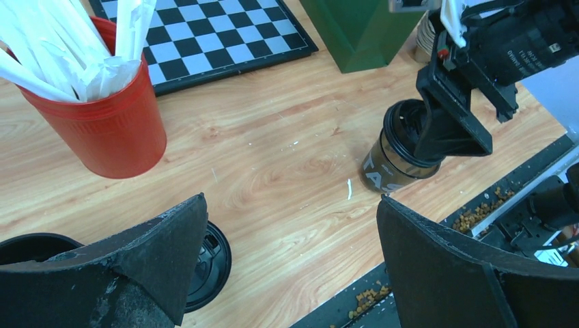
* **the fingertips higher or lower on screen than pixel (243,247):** higher
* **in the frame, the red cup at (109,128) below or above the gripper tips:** above
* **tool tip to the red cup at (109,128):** 224mm
